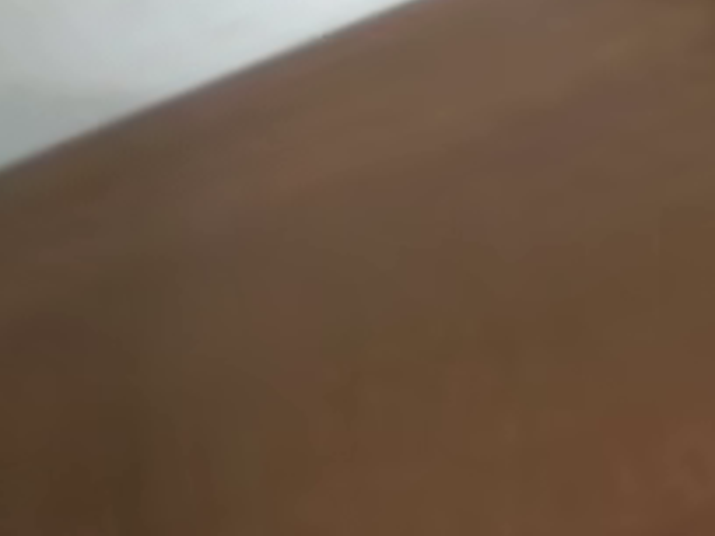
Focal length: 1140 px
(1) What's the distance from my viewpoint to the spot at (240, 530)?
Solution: Approx. 14.3 inches.
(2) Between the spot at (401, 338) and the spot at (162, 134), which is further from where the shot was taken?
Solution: The spot at (162, 134).
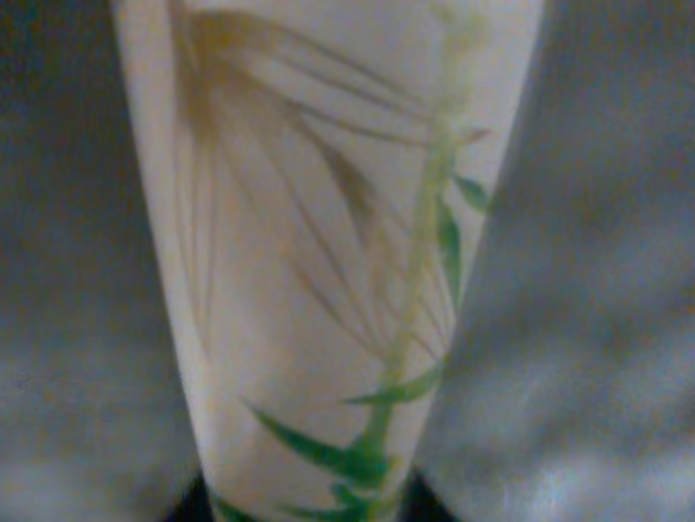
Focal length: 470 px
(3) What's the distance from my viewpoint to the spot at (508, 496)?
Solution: Approx. 6.2 inches.
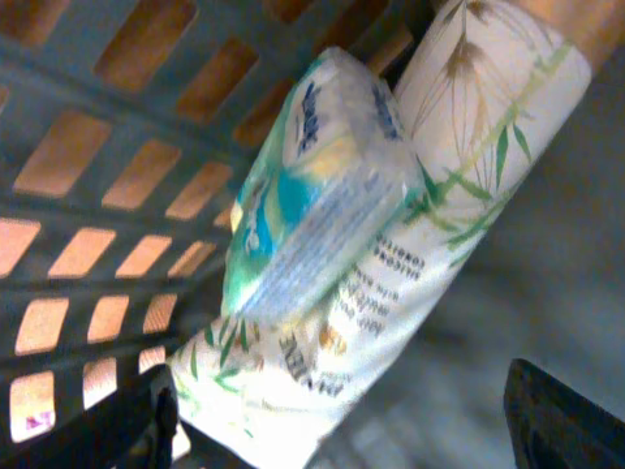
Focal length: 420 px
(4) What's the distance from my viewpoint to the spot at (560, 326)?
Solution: Approx. 5.4 inches.
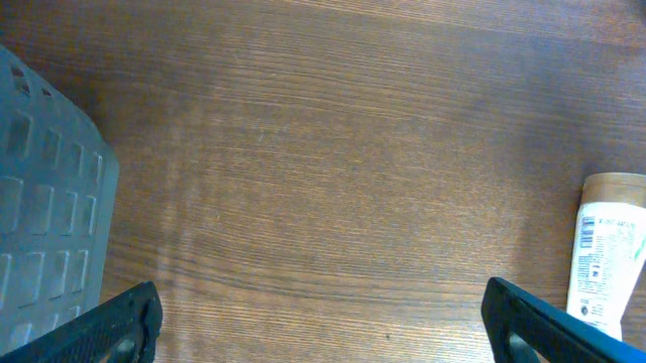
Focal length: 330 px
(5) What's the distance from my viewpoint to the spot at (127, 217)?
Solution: Approx. 10.9 inches.
